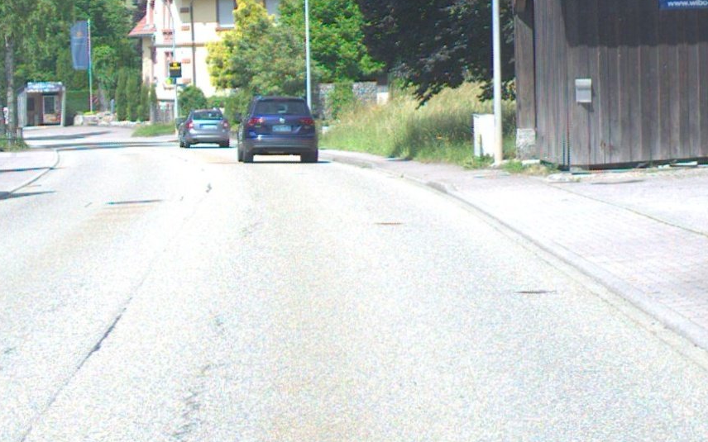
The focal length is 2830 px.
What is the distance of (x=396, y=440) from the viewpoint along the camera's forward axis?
496 inches

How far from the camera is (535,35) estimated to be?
188ft

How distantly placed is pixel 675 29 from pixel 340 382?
2965cm

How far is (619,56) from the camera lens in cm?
4409

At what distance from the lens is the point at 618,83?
4401cm

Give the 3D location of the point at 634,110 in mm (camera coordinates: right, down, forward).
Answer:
(4365, -1709, 44112)

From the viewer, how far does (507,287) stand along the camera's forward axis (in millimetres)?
22333

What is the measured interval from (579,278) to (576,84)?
22936 mm

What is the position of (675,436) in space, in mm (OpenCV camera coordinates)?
(1439, 960, 12748)

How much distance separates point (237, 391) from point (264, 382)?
393mm

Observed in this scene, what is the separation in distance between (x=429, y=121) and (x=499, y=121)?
21.2 ft

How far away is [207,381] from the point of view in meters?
15.1

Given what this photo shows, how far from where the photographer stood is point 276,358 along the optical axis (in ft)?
53.8

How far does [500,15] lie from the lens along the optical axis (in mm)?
57624

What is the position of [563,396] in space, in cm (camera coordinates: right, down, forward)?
(107, 89, 1452)

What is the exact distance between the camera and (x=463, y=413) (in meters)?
13.6
